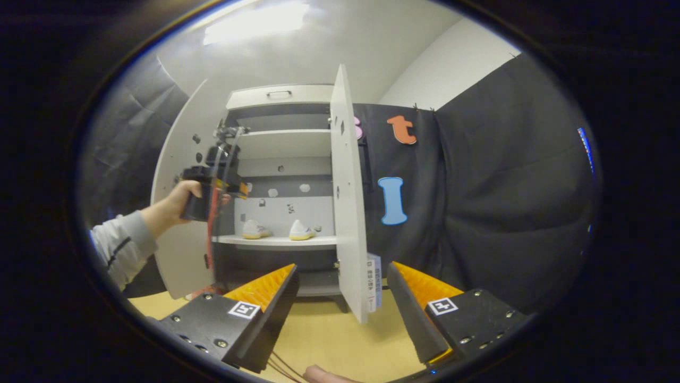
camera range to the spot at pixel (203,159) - 17.0 inches
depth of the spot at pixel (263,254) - 29.1 inches
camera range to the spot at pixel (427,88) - 46.3 inches
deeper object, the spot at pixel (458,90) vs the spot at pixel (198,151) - the spot at pixel (458,90)
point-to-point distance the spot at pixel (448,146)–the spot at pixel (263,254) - 55.2 inches
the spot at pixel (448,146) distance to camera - 39.7 inches
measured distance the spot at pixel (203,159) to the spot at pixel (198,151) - 1.9 inches
